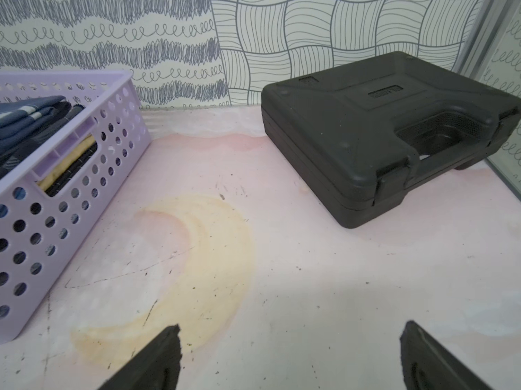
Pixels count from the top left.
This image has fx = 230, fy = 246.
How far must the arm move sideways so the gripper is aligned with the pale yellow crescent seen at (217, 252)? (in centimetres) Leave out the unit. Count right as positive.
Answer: -6.6
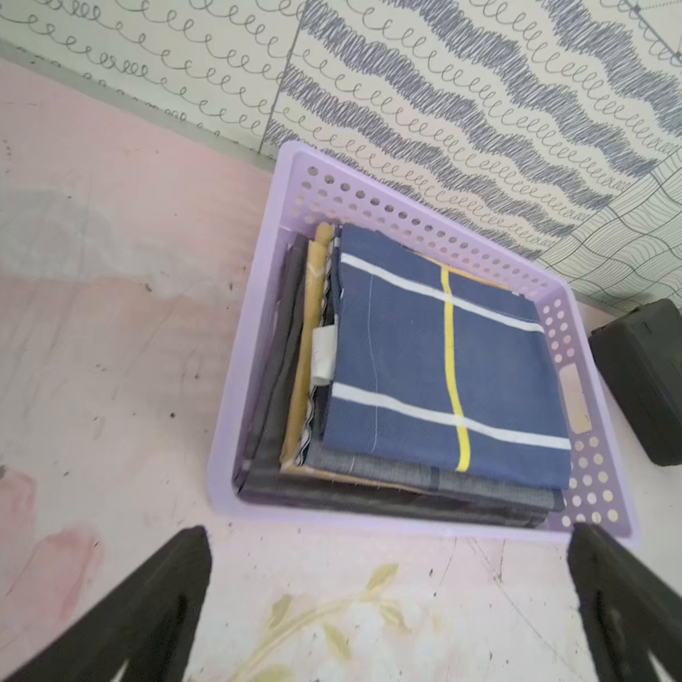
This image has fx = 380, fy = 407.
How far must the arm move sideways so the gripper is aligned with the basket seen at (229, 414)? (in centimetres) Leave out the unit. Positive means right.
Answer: -7.9
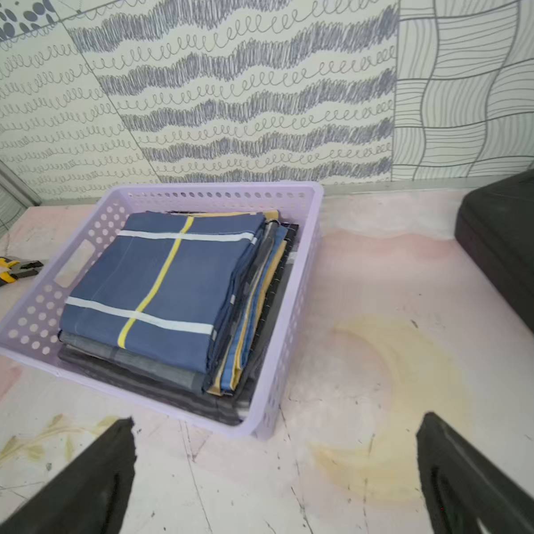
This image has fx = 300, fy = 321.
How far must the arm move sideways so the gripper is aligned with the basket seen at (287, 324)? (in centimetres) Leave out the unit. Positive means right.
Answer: +1.0
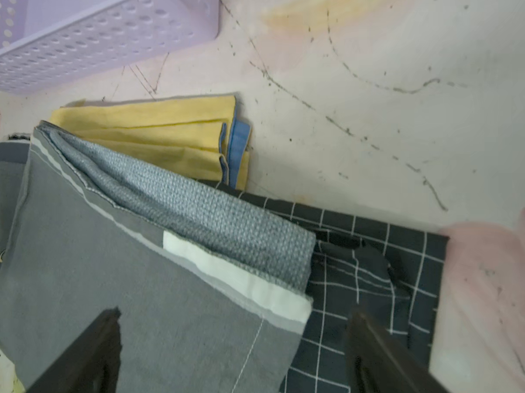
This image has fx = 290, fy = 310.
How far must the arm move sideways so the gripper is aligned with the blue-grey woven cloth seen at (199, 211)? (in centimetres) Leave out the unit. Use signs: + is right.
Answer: -1.9
